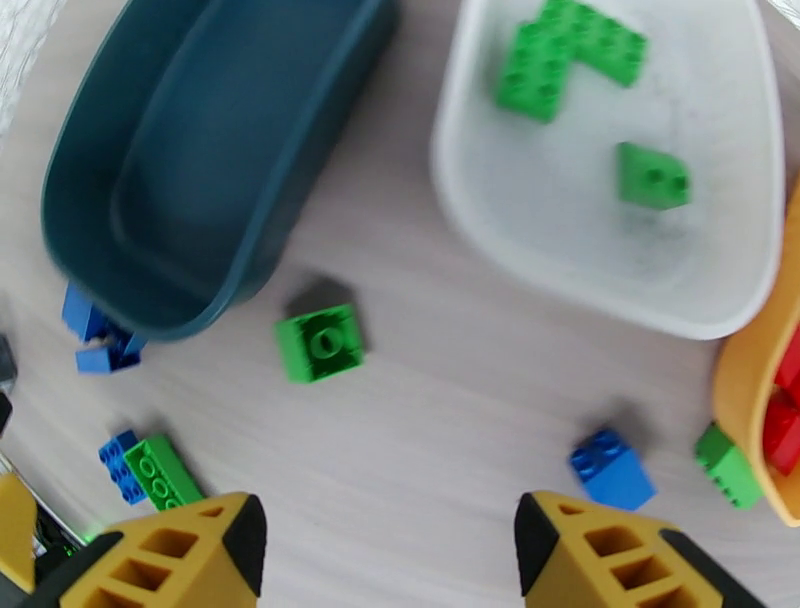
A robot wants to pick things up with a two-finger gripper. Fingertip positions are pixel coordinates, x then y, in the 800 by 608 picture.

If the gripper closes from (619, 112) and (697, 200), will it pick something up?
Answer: No

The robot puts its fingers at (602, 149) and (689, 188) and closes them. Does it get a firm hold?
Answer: Yes

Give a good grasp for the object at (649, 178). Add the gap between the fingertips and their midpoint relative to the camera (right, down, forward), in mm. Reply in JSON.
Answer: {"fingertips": [[643, 224], [648, 143]], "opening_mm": 45, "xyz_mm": [128, -64, 180]}

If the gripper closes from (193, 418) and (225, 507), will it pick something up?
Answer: No

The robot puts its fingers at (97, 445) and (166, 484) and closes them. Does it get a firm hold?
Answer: No

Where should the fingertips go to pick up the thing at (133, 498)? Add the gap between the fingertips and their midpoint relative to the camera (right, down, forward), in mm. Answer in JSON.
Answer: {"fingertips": [[134, 424], [168, 509]], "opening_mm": 67, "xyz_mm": [-173, 112, 240]}

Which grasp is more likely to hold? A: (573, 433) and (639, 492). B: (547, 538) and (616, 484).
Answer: A

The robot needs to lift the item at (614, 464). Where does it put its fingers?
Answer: [[569, 494], [643, 437]]

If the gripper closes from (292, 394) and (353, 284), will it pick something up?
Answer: Yes

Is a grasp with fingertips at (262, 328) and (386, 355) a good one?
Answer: No

